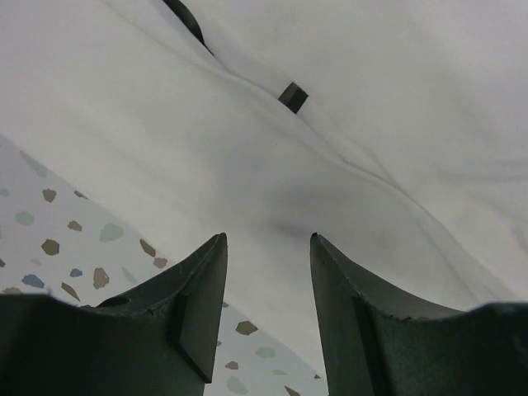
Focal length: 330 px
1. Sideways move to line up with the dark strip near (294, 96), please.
Roughly 1.2 centimeters to the right for the dark strip near (294, 96).
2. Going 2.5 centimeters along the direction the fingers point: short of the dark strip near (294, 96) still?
yes
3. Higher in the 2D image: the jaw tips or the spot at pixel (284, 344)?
In the 2D image, the jaw tips appear higher than the spot at pixel (284, 344).
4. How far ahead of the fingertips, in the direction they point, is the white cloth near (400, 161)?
Looks like 3.3 centimeters.
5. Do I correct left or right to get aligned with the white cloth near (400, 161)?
That's right.
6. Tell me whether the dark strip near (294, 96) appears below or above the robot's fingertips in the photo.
In the photo, the dark strip near (294, 96) is above the robot's fingertips.
